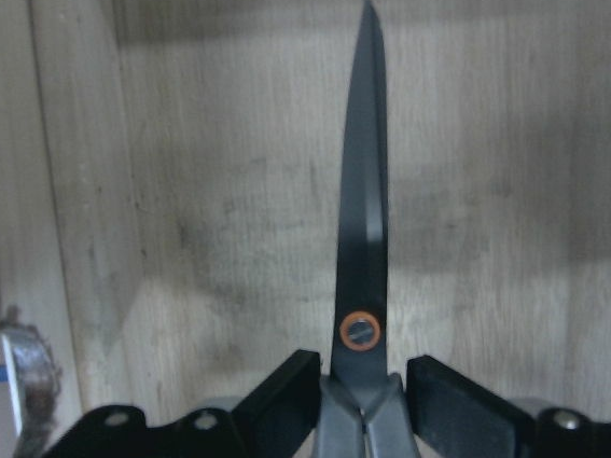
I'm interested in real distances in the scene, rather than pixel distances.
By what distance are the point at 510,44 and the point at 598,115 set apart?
0.041 m

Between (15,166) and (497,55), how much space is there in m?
0.155

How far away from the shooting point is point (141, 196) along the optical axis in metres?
0.182

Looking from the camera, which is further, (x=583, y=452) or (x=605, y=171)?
(x=605, y=171)

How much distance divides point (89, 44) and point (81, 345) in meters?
0.093

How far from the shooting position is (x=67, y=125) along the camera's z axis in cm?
14.7

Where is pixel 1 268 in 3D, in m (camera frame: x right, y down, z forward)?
(-0.073, 0.010, 0.122)

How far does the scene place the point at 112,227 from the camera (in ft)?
0.552

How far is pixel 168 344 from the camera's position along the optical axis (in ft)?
0.619

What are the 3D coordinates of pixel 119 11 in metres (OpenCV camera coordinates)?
(-0.064, -0.075, 0.173)

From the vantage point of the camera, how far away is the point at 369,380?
0.133 m

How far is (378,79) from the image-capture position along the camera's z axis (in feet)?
0.475

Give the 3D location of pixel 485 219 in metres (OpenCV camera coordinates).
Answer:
(0.067, -0.004, 0.183)

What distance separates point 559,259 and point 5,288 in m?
0.179

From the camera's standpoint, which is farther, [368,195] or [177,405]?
[177,405]

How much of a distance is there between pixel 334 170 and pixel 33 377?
0.114 metres

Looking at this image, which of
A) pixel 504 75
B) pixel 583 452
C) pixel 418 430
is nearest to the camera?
pixel 583 452

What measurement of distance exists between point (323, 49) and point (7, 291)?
0.125 metres

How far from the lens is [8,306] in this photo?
0.124 m

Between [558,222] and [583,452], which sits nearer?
[583,452]

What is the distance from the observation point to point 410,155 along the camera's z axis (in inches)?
7.06

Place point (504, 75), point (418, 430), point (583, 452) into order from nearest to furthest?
point (583, 452)
point (418, 430)
point (504, 75)

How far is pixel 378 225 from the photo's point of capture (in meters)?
0.139
